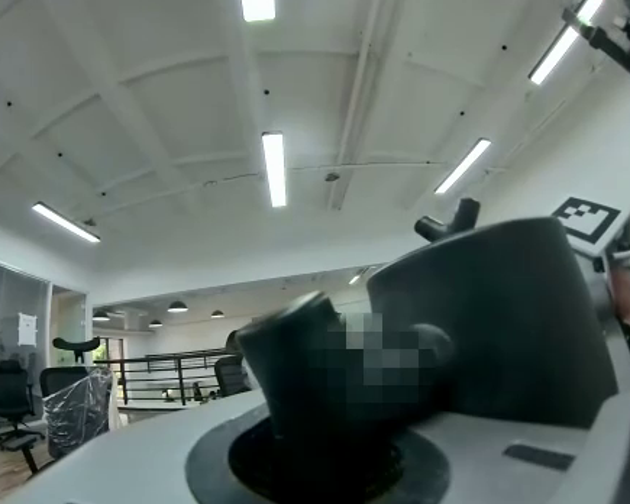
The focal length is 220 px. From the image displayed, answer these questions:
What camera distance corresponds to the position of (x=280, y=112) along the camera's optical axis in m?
2.480

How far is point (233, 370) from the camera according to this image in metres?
1.269

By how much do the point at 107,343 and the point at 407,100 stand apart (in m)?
8.946

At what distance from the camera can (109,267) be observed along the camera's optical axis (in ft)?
11.481

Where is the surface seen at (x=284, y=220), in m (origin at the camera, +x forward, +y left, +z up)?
(4.157, 0.581, 0.604)

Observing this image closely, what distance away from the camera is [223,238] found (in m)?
3.929

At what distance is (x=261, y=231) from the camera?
4.045m

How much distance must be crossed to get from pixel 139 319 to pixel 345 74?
7.041 metres

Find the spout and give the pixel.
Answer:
(312, 372)

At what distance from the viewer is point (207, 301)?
206.86 inches

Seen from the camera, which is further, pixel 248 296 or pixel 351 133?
pixel 248 296

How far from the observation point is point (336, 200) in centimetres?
413.7

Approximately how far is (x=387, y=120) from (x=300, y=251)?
2521mm

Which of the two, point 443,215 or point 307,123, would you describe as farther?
point 443,215

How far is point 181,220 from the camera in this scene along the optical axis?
3926 millimetres

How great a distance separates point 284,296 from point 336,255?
2.202 meters

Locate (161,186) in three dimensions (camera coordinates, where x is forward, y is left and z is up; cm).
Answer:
(312.9, 253.5, 115.1)

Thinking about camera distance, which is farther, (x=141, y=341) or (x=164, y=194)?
(x=141, y=341)
